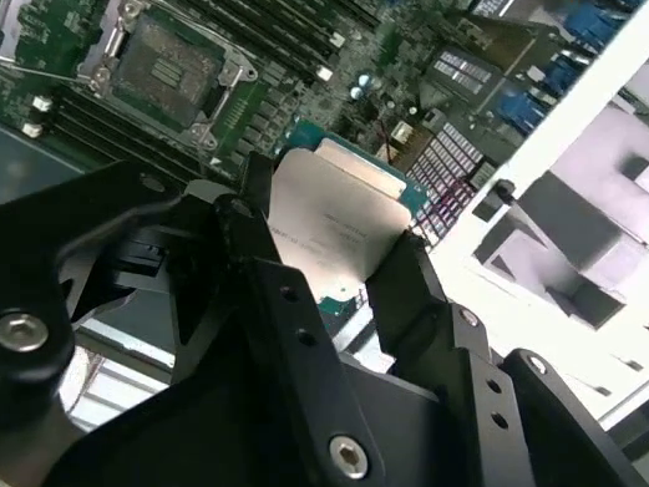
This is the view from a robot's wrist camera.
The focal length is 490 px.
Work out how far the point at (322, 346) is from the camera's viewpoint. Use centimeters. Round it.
about 8 cm
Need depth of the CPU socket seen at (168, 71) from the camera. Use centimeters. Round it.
about 32 cm
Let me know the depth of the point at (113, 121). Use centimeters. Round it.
about 33 cm
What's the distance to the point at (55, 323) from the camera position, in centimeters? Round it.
about 6 cm
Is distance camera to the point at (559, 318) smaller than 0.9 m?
yes
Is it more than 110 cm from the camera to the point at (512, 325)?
no
